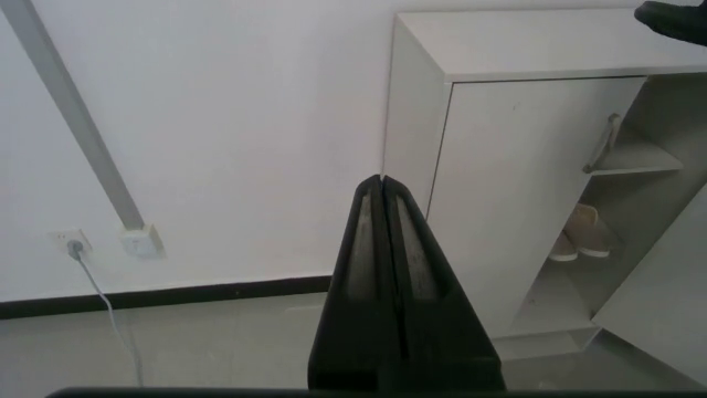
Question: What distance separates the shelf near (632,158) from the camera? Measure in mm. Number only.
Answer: 708

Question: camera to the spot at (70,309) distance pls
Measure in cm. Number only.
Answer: 108.0

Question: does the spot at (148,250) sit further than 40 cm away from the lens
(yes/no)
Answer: Yes

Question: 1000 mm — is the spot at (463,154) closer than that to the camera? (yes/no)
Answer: Yes

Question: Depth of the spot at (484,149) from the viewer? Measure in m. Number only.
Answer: 0.515

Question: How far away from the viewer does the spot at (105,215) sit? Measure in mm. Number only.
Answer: 861

